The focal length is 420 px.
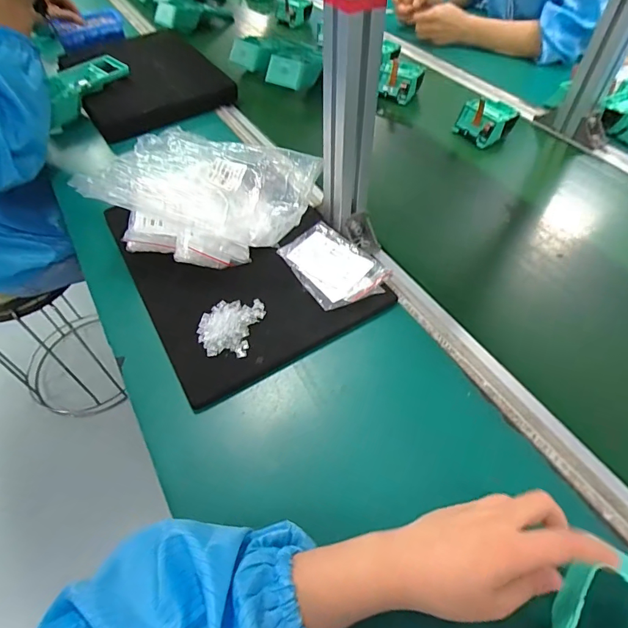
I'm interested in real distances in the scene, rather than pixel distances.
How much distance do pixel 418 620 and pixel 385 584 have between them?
56 millimetres

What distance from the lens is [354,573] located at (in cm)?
27.4

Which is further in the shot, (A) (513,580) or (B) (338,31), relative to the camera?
(B) (338,31)

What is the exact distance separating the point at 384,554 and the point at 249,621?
0.315 feet

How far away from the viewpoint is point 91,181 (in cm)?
48.0

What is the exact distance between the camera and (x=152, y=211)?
0.495 meters

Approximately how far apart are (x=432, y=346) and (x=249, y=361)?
7.65 inches

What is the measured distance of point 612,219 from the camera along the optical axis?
61.8cm

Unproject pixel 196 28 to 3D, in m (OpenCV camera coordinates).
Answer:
(-0.298, -0.725, 1.057)

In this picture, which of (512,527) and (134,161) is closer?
(512,527)

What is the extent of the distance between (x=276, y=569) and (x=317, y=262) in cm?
32.4

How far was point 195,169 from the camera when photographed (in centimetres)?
54.0

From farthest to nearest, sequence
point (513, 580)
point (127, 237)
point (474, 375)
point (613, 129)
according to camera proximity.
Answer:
point (613, 129)
point (127, 237)
point (474, 375)
point (513, 580)

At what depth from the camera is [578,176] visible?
656mm

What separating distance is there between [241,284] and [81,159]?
53.2cm

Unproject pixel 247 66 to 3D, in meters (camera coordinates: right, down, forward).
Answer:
(-0.133, -0.494, 0.831)

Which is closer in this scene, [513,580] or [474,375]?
[513,580]

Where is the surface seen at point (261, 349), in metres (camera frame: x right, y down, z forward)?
(-0.056, 0.037, 0.444)

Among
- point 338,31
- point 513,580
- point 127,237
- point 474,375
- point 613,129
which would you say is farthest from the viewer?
point 613,129

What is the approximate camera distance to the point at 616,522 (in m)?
0.339

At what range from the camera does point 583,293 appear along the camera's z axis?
63.5 cm

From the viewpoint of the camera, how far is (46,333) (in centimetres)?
142.2

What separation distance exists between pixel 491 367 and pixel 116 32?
1.059 meters
